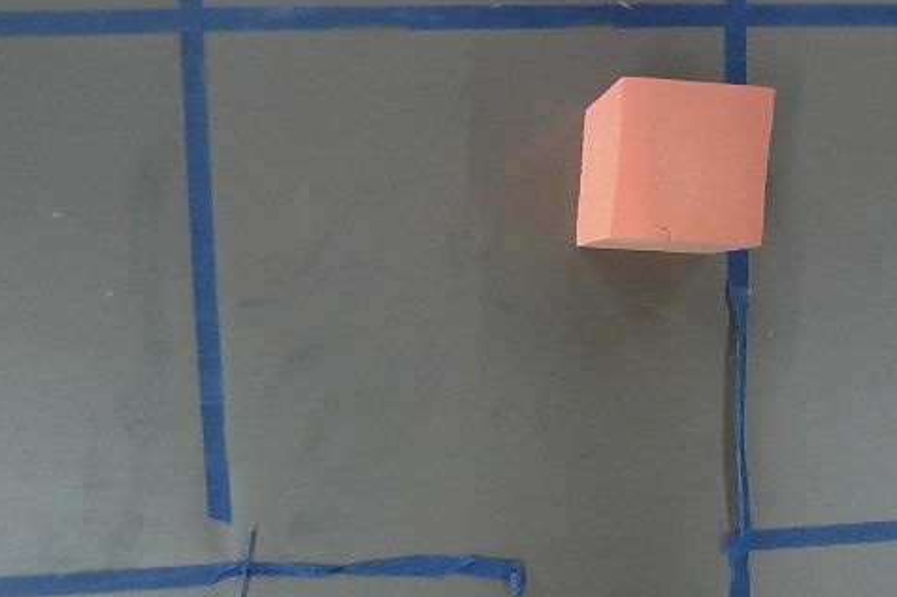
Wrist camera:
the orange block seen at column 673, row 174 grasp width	7.5 cm
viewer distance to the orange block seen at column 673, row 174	32.8 cm
